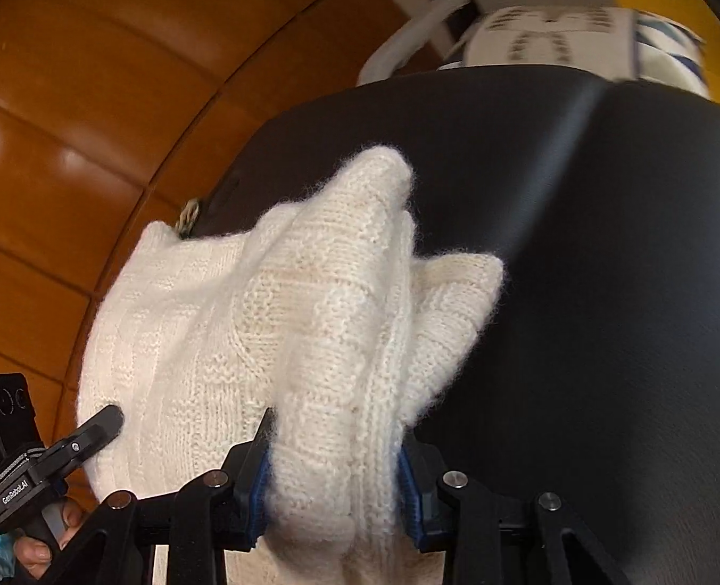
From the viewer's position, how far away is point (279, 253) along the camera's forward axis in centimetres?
11.4

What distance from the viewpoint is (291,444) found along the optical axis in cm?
8.5

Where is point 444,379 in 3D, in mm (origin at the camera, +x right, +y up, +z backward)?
(29, -29, -108)

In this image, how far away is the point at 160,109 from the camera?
27.05 inches

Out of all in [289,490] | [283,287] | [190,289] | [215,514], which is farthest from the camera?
[190,289]

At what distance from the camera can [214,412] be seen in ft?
0.396

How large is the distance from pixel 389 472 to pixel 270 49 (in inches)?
43.94

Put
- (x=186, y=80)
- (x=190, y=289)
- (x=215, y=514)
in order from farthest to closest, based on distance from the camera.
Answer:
(x=186, y=80), (x=190, y=289), (x=215, y=514)

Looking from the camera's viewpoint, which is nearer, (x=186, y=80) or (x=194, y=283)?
(x=194, y=283)

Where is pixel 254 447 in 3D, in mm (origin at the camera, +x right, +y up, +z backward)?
(-31, -45, -85)

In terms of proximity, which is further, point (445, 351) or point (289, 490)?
point (445, 351)

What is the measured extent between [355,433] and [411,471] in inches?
0.77

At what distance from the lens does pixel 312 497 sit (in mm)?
76

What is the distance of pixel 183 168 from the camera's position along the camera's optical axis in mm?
792

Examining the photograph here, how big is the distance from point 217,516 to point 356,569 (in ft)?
0.172

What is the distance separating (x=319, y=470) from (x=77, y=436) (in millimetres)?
185

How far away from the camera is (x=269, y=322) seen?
11.3 centimetres

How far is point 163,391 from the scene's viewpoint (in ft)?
0.465

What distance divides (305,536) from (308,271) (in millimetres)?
82

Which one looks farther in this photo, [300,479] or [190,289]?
[190,289]

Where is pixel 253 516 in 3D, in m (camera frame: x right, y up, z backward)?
(-0.024, -0.051, -0.060)

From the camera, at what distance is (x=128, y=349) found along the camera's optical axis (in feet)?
0.557
